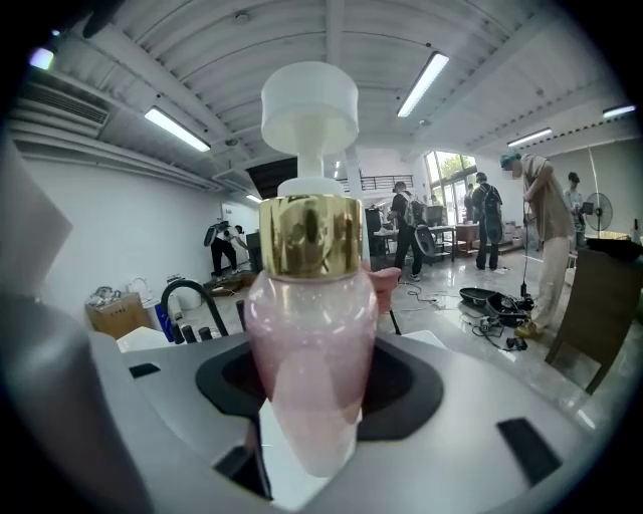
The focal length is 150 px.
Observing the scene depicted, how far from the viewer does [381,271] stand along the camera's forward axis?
1.06m

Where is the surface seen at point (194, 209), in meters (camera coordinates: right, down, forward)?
(-3.102, -1.082, 2.934)

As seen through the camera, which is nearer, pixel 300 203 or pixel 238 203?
pixel 300 203

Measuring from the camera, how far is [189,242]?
2.77 metres

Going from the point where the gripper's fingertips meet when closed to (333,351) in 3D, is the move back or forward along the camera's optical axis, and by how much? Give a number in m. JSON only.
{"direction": "back", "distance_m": 0.067}

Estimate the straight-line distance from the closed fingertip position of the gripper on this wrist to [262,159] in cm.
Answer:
356.2

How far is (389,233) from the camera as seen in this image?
2758mm

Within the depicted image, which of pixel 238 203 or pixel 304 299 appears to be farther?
pixel 238 203

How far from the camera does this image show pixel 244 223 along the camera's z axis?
5232 millimetres

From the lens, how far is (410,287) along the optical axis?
2023 millimetres

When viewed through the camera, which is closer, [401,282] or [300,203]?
[300,203]

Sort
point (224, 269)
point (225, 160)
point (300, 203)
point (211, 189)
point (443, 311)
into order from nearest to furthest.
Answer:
1. point (300, 203)
2. point (443, 311)
3. point (225, 160)
4. point (211, 189)
5. point (224, 269)

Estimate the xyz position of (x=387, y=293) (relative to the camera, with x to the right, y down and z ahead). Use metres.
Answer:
(0.506, 0.313, 1.122)

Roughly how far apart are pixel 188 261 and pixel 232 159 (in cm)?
247.5

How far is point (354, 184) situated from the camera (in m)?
2.82

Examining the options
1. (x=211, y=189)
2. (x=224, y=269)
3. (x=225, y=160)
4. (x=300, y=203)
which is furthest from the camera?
(x=224, y=269)

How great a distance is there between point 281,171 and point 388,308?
367.5 centimetres

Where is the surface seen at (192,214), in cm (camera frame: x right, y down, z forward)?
(-309.4, -94.4, 287.8)

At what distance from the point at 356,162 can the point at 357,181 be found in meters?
0.41

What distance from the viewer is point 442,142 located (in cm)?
260.0

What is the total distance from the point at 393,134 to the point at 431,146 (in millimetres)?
1032

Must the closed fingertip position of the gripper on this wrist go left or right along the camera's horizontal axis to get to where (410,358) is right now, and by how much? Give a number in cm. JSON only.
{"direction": "right", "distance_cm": 3.6}

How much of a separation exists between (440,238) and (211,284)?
5.39 meters

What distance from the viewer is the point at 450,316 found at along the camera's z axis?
119.8cm

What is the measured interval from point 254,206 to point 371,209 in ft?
15.11

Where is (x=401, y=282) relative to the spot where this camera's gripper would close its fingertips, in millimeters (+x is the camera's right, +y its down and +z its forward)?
(1272, 409, 2163)

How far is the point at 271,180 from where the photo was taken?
11.680 feet
